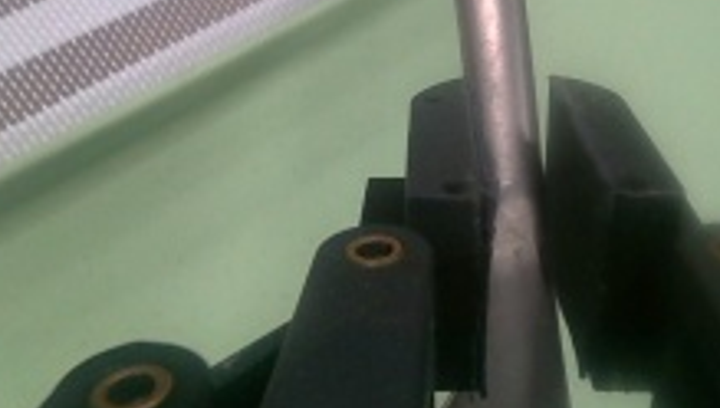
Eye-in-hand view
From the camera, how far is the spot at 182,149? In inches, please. 6.1
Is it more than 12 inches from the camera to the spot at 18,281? no
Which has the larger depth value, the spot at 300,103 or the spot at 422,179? spot at 300,103
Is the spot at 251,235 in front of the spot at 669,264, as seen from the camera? no
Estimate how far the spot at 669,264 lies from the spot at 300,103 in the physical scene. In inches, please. 4.2
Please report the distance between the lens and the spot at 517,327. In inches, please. 3.7
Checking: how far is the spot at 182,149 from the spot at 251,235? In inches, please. 0.9
